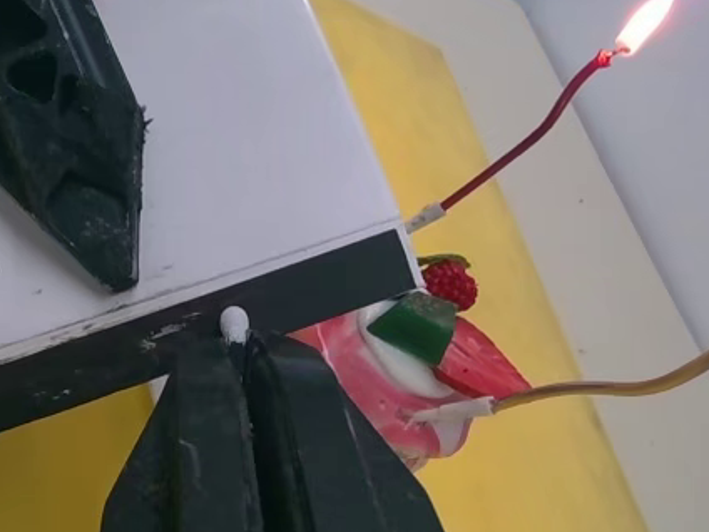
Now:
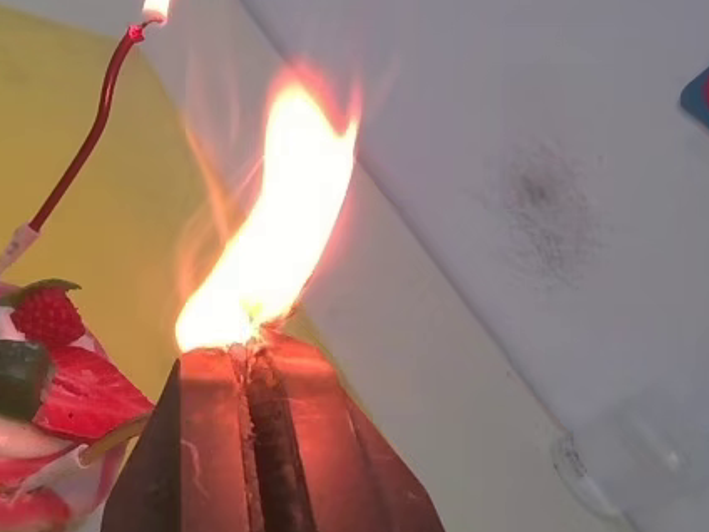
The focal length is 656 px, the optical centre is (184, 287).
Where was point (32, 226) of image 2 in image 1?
[443, 205]
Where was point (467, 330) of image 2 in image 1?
out of view
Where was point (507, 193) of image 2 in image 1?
out of view
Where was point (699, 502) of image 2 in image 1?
out of view
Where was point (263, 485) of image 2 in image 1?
on the gripper
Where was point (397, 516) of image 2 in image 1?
on the gripper
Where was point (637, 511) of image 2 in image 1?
out of view
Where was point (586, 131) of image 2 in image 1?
out of view
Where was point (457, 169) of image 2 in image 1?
out of view
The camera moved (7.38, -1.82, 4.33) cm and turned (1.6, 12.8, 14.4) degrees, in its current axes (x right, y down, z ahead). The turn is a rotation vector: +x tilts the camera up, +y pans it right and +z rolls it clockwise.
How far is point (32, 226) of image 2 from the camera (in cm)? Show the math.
Same point in image 1: (443, 205)
Lens distortion: small
Corrected for the turn = (443, 205) rotated by (-1.6, -12.8, -14.4) degrees = (262, 187)
Disparity in x = 262 - 32 = 230 px
Pixels from centre = 262 - 184 = 78 px
Depth = (focal length · move right - pixels from centre · move ahead) / disparity = (656 · 7.38 - 78 · 4.33) / 230 = (4841.28 - 337.74) / 230 = 4503.54 / 230 = 19.6 cm
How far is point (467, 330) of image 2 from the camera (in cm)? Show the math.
Same point in image 1: out of view, so can't triangulate
Depth ≈ 57.4 cm
